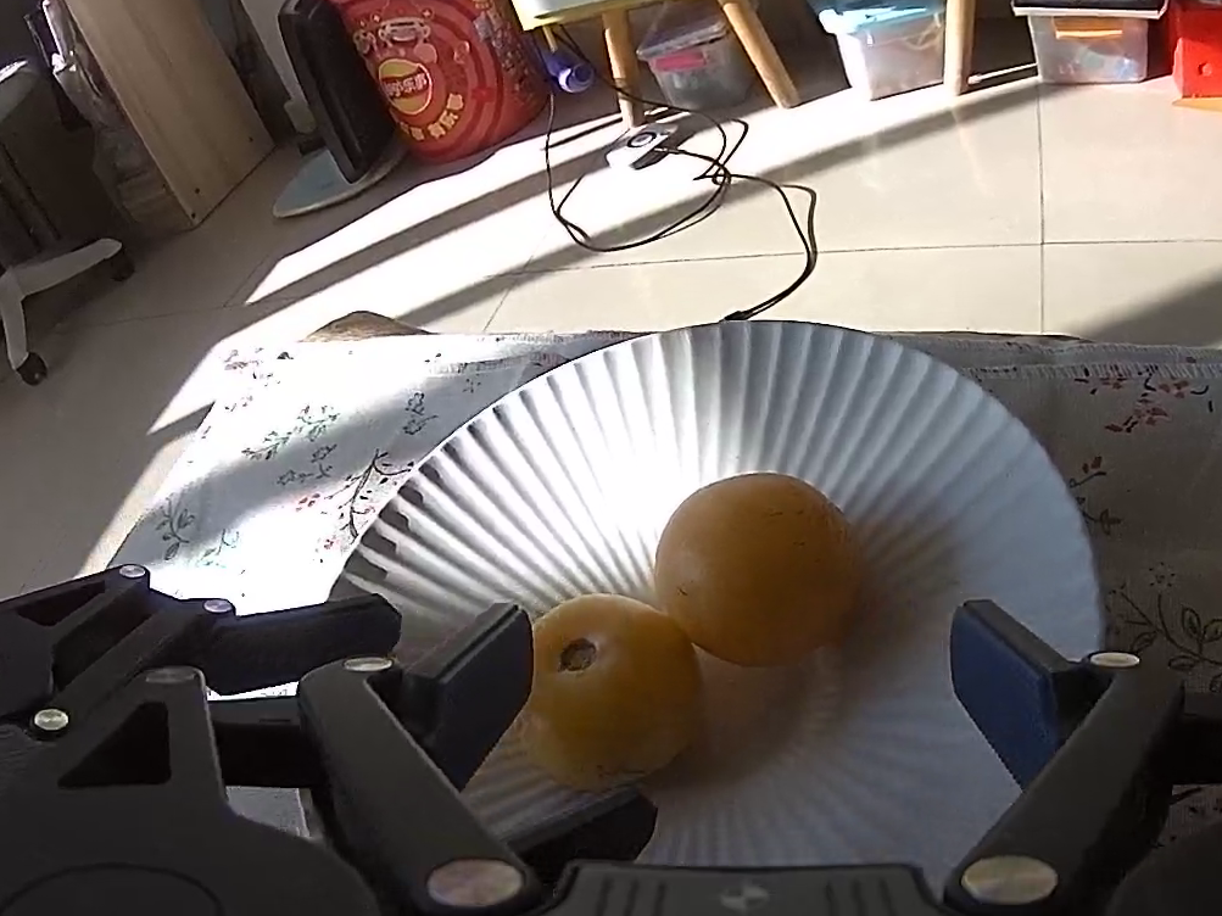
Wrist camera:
(1) Moving sideways at a steady speed, the white ridged plate at <853, 753> would exit the picture quickest by heading which way, right or left? Format: JSON
Solution: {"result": "right"}
(2) Would the white ridged plate at <853, 753> appear on the left or right if this photo were shown unmirrored? Format: JSON
Solution: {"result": "right"}
